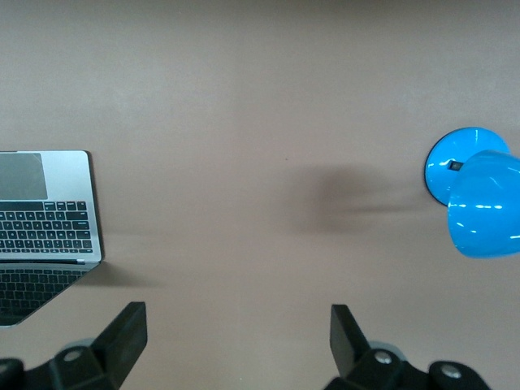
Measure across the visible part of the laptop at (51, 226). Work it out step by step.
Real size ≈ 25.5 cm
Endpoints: (51, 151), (51, 299)
Size in pixels = 299 - 151 = 148 px
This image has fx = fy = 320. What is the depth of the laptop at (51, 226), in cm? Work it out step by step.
Distance from the camera = focal length * real size / size in pixels = 320 * 25.5 / 148 = 55.1 cm
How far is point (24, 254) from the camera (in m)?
0.599
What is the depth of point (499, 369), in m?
0.625
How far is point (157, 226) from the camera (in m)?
0.584
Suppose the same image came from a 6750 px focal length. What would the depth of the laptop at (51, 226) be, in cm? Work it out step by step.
Distance from the camera = focal length * real size / size in pixels = 6750 * 25.5 / 148 = 1163.0 cm
